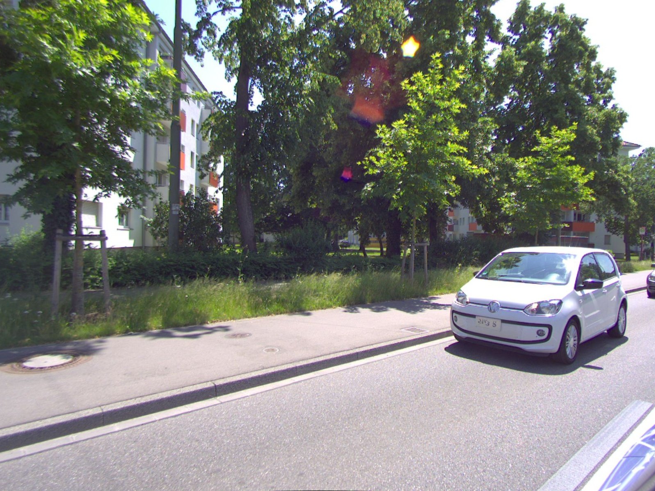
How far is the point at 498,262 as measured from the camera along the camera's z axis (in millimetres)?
6907

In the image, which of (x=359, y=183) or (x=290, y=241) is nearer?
(x=290, y=241)

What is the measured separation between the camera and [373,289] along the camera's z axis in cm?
979

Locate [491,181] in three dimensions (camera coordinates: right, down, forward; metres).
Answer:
(7.77, -2.91, 19.33)

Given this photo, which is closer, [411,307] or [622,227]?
[411,307]

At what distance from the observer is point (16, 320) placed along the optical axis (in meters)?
5.38

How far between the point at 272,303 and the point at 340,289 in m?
2.01

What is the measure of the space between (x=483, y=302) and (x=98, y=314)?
5.72 m

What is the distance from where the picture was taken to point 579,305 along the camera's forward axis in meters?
5.36

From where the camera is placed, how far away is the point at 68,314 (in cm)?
651

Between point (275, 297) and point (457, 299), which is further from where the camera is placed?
point (275, 297)

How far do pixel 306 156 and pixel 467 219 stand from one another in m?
53.3

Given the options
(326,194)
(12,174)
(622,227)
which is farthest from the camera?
(622,227)

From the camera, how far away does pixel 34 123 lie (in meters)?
5.20

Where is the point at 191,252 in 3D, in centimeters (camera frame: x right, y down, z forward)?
(-390, 20, 1161)

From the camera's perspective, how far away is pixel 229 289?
758cm

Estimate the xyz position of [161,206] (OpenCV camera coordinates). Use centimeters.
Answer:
(-558, -126, 1355)

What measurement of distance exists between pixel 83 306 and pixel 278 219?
211 feet

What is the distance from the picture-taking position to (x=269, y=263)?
1257cm

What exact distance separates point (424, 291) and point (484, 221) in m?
25.1

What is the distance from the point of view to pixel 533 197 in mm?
16911

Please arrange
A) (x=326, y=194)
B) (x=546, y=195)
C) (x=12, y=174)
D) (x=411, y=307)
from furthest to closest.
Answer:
(x=326, y=194) > (x=546, y=195) > (x=411, y=307) > (x=12, y=174)

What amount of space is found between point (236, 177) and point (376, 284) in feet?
19.5
